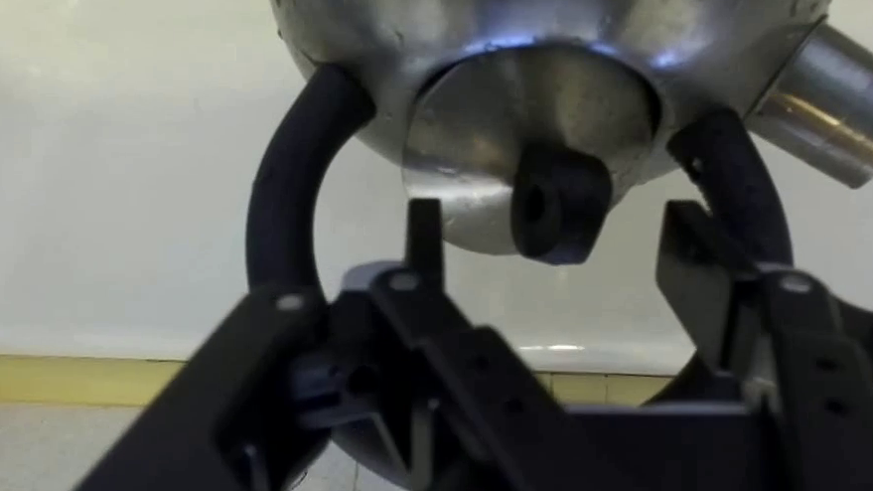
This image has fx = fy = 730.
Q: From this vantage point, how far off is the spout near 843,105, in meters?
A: 0.180 m.
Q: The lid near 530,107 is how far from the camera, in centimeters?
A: 15.2 cm.
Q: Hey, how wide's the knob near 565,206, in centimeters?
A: 2.0 cm.
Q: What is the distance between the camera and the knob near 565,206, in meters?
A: 0.147 m.
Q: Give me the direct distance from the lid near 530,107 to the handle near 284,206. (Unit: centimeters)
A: 5.5 cm.
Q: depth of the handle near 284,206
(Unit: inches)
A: 6.0 in.
